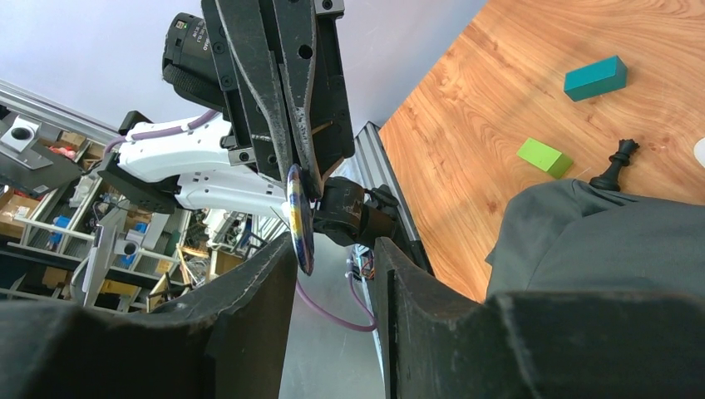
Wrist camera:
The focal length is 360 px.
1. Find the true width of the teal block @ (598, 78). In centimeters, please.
3.3 cm
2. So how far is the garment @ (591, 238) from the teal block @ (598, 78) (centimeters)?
18.1 cm
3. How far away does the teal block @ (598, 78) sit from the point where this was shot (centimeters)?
36.7 cm
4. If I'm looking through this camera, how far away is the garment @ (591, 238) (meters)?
0.299 m
